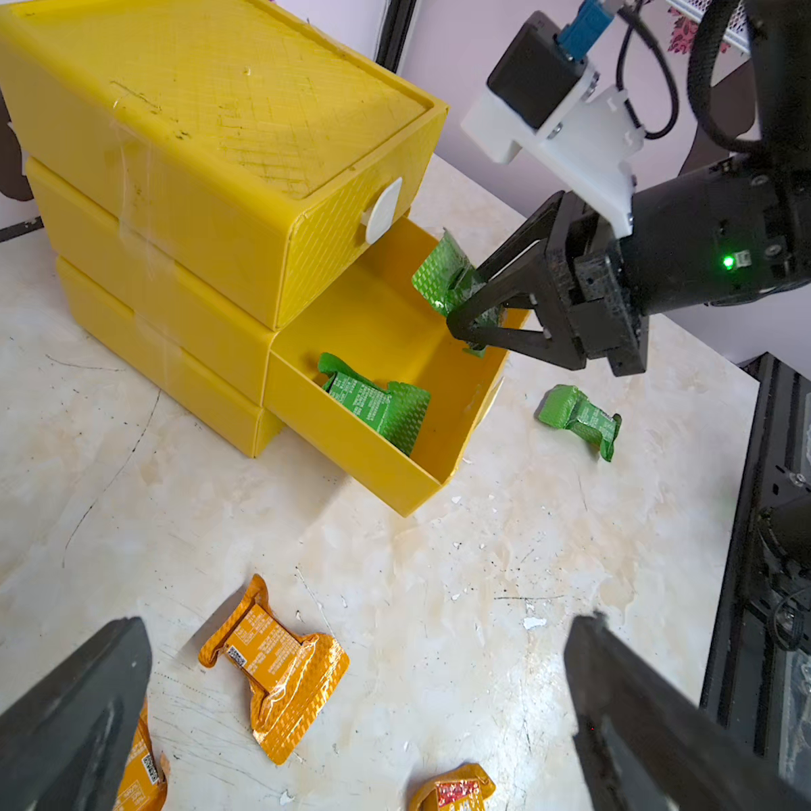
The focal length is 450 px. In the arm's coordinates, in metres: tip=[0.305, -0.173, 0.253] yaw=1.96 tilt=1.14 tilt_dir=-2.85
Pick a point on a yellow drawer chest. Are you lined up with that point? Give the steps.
Yellow drawer chest: at (211, 127)
Going straight down, the gripper lands at: (265, 722)
Offset right in the image ≈ -0.067 m
Offset up in the image ≈ 0.218 m
Image right, in the arm's axes = (cos(yaw), sin(yaw)) = (cos(1.96), sin(1.96)) = (-0.379, 0.925)
Image up, in the arm's axes = (-sin(yaw), cos(yaw)) = (-0.925, -0.379)
Move = offset right × image right + offset up × image up = -0.067 × (-0.379, 0.925) + 0.218 × (-0.925, -0.379) = (-0.176, -0.145) m
Target = tip + move = (0.305, -0.173) + (-0.176, -0.145) = (0.129, -0.318) m
Length of the move = √((-0.176)² + (-0.145)²) = 0.228 m
Lined up (within 0.02 m)? 0.228 ≥ 0.02, so no
